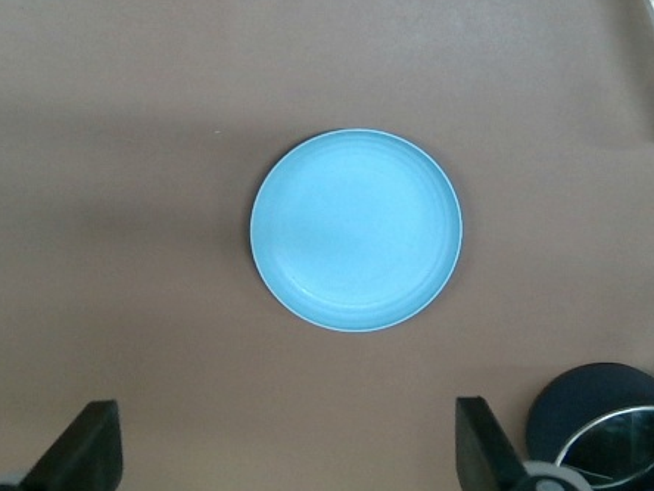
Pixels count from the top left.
[INFO] the light blue plate at (355, 229) offset from fingertips along pointing direction: 39.2 centimeters.
[INFO] side offset from the fingertips to the light blue plate at (355, 229): 4.2 centimeters right.
